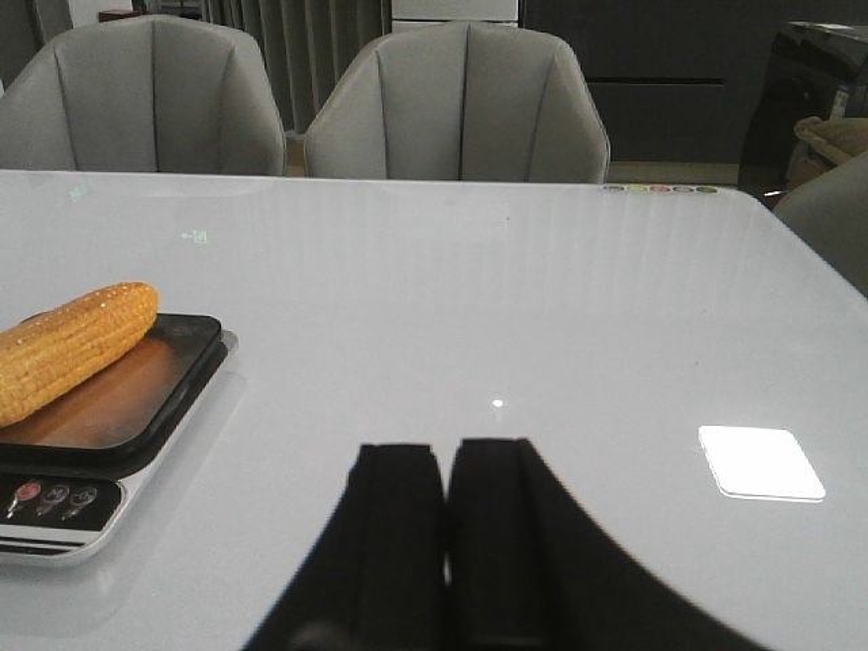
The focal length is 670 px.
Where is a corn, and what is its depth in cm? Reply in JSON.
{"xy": [52, 351], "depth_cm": 36.1}
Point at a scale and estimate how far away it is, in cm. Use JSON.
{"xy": [79, 460], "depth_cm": 34.1}
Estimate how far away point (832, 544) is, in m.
0.335
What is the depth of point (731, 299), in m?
0.571
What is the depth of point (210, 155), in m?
1.140
